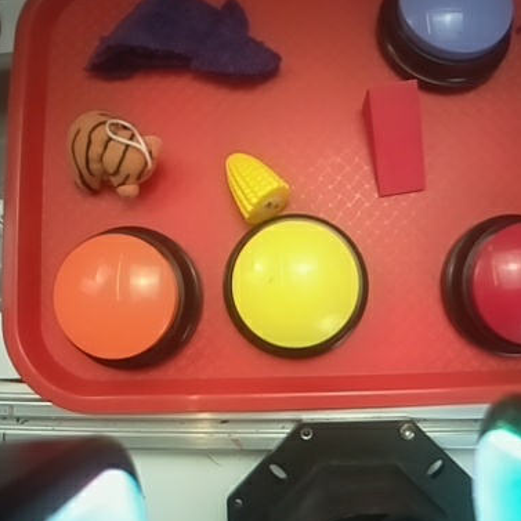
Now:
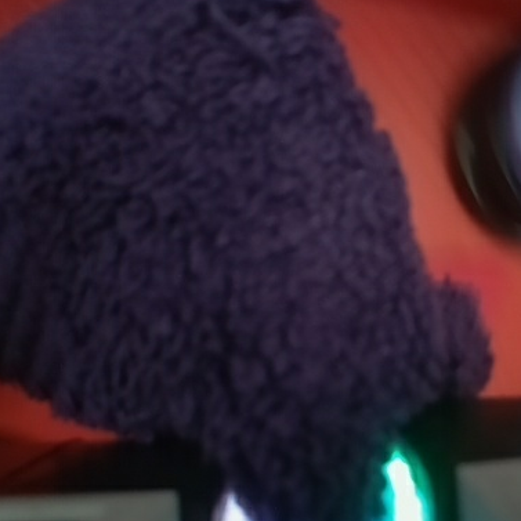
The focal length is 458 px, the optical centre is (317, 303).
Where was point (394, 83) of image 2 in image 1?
[354, 14]
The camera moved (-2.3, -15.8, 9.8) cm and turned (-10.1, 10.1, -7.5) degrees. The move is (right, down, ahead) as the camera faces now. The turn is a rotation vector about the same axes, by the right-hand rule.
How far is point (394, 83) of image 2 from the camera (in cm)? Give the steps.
Match in image 1: (354, 14)
Lens distortion: too large to triangulate
Estimated depth ≈ 15.4 cm
